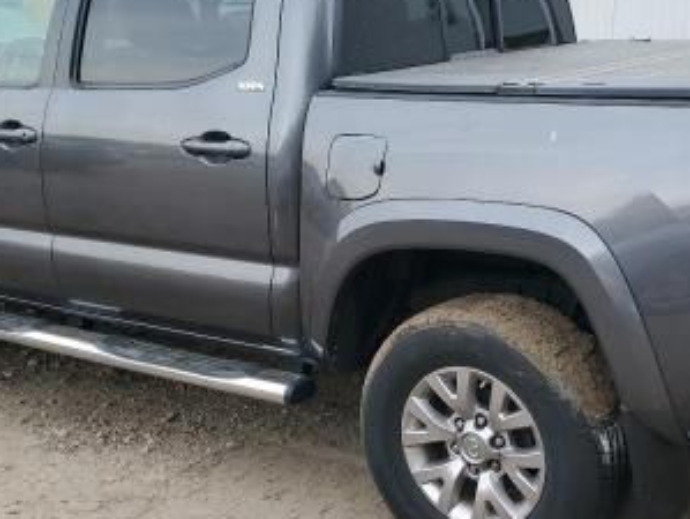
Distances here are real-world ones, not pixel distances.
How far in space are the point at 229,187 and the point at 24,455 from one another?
149 cm

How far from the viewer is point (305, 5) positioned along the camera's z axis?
361cm

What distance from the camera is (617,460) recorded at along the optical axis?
10.2ft

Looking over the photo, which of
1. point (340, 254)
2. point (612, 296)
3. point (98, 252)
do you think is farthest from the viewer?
point (98, 252)

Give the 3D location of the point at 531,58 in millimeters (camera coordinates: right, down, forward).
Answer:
(660, -708, 4106)

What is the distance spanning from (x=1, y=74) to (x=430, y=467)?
2314 millimetres

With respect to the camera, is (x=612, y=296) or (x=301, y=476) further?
(x=301, y=476)

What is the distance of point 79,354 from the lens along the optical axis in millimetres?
4213

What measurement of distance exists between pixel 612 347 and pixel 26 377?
125 inches

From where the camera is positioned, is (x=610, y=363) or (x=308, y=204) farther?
(x=308, y=204)

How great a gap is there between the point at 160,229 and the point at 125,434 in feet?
3.49

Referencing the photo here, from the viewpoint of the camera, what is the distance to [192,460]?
4358 millimetres

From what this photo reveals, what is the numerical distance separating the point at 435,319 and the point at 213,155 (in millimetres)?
913

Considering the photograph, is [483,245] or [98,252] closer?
[483,245]

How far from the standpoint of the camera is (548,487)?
316cm

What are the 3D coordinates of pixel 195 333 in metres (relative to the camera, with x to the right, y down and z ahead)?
(-0.52, 0.25, 4.04)

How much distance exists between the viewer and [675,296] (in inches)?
111

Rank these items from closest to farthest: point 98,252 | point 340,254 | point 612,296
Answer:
point 612,296 → point 340,254 → point 98,252

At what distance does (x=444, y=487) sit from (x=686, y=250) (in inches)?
42.3

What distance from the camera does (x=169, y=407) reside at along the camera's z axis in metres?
4.86

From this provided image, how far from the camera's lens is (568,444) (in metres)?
3.09

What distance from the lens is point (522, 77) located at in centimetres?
330

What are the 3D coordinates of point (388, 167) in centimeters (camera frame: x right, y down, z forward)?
(13, -26, 332)
